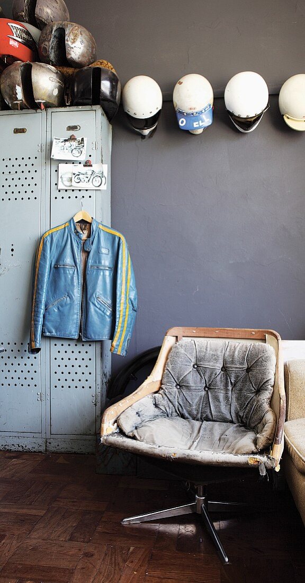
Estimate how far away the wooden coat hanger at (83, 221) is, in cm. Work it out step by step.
Endpoints: (81, 201), (84, 241)
Actual size ≈ 25.3 cm
Size in the image = √((84 − 81)² + (241 − 201)²) = 40 px
Focal length ≈ 420 px
Depth = focal length × actual size ÷ size in the image = 420 × 25.3 ÷ 40 = 265.6 cm
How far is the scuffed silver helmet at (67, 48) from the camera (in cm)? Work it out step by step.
Endpoints: (38, 45), (96, 45)
Actual size ≈ 36.5 cm
Size in the image = 96 − 38 = 58 px
Depth = focal length × actual size ÷ size in the image = 420 × 36.5 ÷ 58 = 264.3 cm
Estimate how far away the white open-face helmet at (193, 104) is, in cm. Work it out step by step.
Endpoints: (193, 73), (193, 134)
Actual size ≈ 38.0 cm
Size in the image = 134 − 73 = 61 px
Depth = focal length × actual size ÷ size in the image = 420 × 38.0 ÷ 61 = 261.6 cm
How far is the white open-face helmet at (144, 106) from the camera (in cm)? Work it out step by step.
Endpoints: (142, 75), (142, 138)
Actual size ≈ 40.0 cm
Size in the image = 138 − 75 = 63 px
Depth = focal length × actual size ÷ size in the image = 420 × 40.0 ÷ 63 = 266.7 cm
